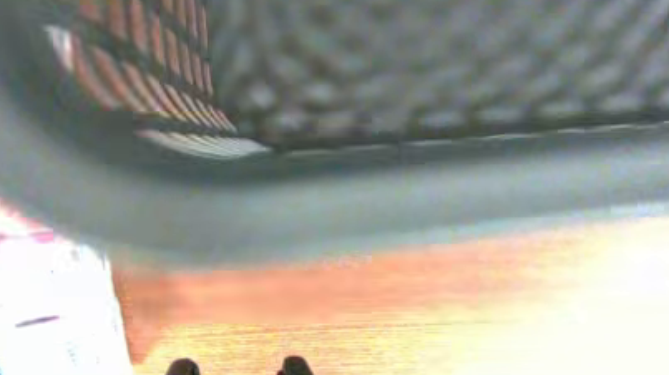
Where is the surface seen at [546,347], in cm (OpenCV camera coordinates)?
(14.2, 10.9, 38.1)

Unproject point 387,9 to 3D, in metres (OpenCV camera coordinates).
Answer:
(0.033, -0.114, 0.354)

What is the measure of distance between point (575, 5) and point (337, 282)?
0.234m

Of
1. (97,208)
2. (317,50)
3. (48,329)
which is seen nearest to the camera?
(97,208)

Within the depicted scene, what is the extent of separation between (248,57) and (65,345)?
0.211 metres

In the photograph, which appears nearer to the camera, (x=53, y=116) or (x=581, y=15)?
(x=53, y=116)

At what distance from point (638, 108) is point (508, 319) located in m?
0.158

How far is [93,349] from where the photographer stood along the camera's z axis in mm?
313

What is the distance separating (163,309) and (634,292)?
12.62 inches

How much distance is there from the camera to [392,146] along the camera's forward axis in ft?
1.151

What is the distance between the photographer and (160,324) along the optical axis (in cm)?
36.1

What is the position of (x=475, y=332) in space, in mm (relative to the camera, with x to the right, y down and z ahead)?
(94, 99, 377)

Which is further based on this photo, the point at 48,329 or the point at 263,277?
the point at 263,277

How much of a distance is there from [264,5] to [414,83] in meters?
0.108

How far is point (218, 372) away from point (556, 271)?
241 millimetres

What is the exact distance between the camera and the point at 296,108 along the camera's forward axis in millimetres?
348

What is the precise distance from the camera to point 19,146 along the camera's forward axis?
0.336ft

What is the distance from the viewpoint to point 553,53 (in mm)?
361

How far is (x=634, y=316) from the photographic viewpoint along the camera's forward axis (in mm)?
386

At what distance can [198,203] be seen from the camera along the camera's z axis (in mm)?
102

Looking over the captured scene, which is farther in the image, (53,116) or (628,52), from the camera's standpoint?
(628,52)

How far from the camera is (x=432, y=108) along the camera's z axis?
35.4cm

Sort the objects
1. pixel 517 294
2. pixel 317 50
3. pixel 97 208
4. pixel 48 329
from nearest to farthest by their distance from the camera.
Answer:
pixel 97 208 < pixel 48 329 < pixel 317 50 < pixel 517 294
